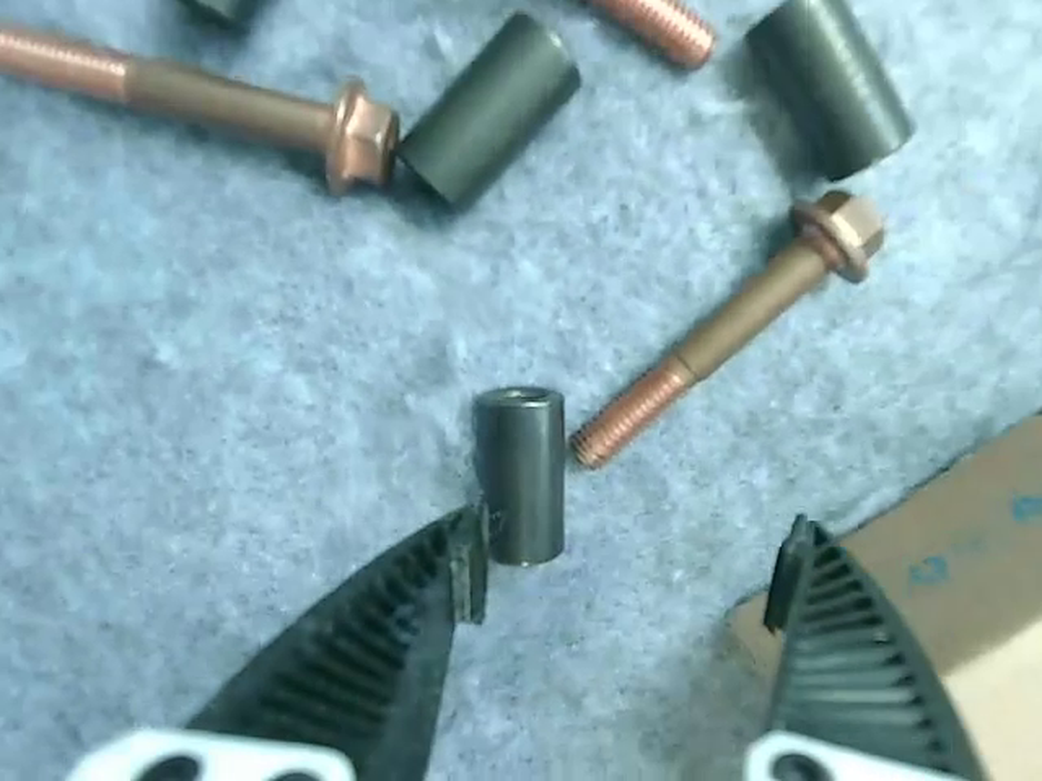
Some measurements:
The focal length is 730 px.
In real life, the short black sleeve at pixel [521, 472] is about 3.7cm long.
The real width of the short black sleeve at pixel [521, 472] is roughly 1.8cm.
From the lens, the bolt at pixel [733, 318] is about 15.2cm away.
